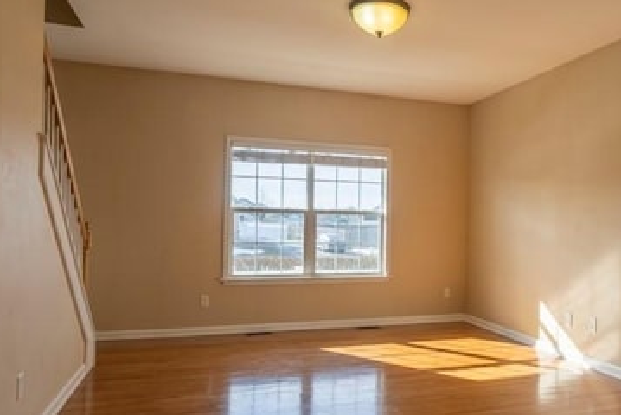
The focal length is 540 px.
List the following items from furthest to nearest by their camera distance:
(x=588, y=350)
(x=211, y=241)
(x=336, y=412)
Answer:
(x=211, y=241) > (x=588, y=350) > (x=336, y=412)

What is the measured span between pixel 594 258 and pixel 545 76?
6.16 feet

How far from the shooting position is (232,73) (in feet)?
19.3

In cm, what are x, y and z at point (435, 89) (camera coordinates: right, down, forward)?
(140, -131, 597)

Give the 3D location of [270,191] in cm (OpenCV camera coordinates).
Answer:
(-40, -17, 614)

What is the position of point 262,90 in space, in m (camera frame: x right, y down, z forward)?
(-0.48, -1.25, 6.15)

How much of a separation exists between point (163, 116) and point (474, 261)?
3.82 metres

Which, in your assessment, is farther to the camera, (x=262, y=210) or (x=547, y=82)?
(x=262, y=210)

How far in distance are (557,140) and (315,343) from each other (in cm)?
307

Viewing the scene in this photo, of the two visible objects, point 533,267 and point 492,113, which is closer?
point 533,267

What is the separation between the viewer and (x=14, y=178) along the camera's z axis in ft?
9.45

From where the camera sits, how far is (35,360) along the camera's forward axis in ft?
10.4

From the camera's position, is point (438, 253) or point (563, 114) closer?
point (563, 114)

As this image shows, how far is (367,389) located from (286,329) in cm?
233

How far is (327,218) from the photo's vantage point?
20.6ft

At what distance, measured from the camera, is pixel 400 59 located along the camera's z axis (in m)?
5.04

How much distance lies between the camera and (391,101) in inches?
254

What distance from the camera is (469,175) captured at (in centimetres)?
656

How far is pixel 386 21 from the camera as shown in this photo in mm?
3710

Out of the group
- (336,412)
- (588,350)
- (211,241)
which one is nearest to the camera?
(336,412)

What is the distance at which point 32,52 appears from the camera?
323 centimetres

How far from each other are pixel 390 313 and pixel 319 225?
4.45 feet

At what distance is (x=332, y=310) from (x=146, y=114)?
284cm
